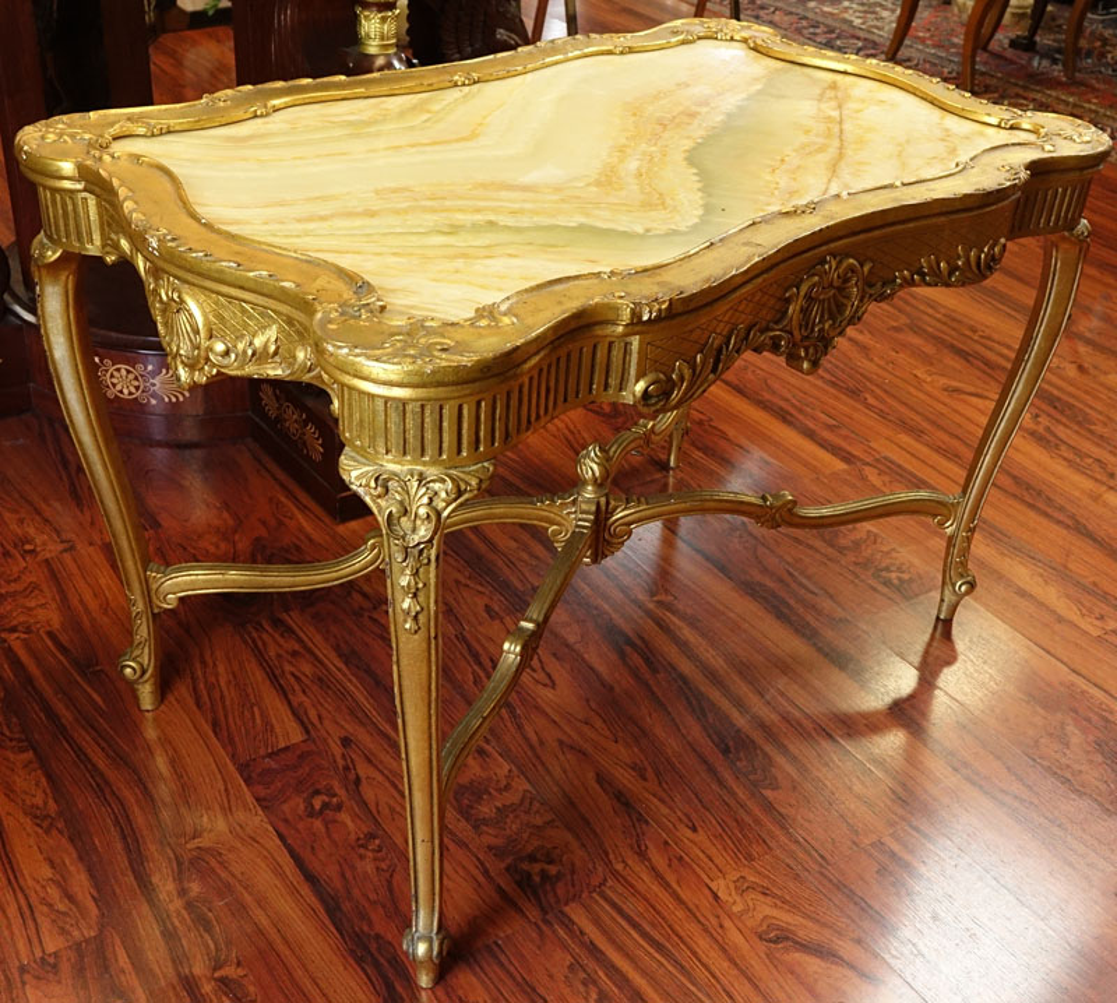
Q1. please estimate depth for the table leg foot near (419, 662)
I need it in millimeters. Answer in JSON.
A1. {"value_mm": 2209}

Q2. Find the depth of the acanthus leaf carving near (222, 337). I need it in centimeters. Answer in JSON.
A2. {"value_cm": 219.5}

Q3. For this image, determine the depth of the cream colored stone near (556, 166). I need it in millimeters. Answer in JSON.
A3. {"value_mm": 2489}

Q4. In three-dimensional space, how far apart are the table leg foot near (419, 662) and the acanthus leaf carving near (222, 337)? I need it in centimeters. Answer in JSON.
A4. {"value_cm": 40.7}

